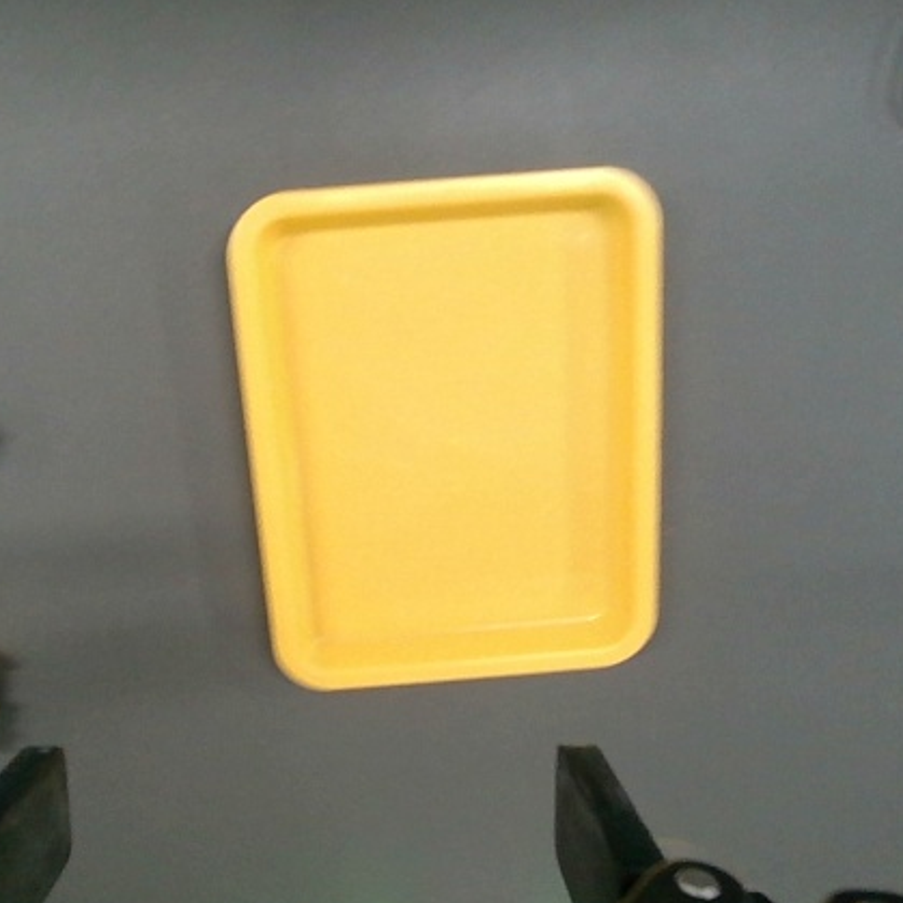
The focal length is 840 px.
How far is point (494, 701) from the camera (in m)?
0.625
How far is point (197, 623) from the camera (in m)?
0.608
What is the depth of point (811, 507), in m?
0.587
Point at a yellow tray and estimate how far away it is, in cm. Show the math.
Location: (447, 339)
Endpoints: (439, 182), (477, 678)
Apparent size = sqrt((477 - 439)^2 + (678 - 182)^2) = 497 px
Real size ≈ 33.6 cm
Depth = focal length * real size / apparent size = 840 * 33.6 / 497 = 56.8 cm
